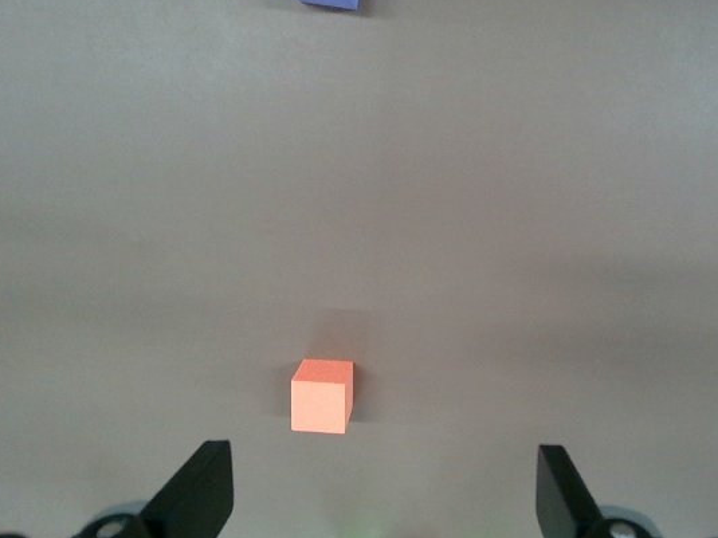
How far to the left or right of where the gripper is pointing is the orange block? Reply in plain English.
About 9.7cm to the left, I think.
How far forward until the jaws are level with the orange block? Reply in plain English.
Roughly 40.3cm ahead of the tips.
